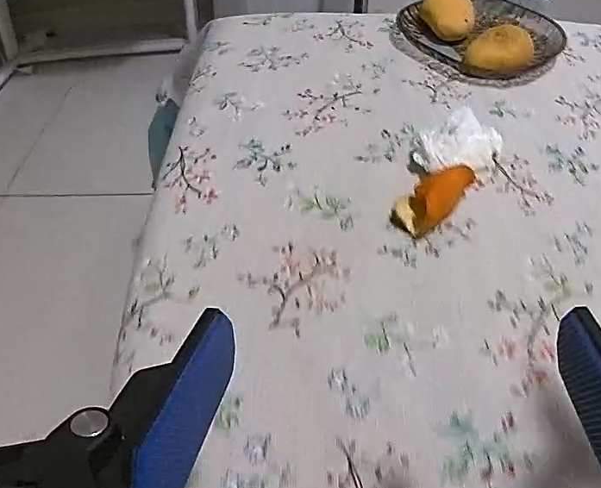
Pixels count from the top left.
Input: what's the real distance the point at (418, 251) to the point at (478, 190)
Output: 64 millimetres
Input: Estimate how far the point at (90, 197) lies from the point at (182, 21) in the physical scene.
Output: 691 millimetres
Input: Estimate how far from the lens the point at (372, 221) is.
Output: 287 millimetres
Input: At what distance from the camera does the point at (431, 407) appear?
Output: 209 millimetres
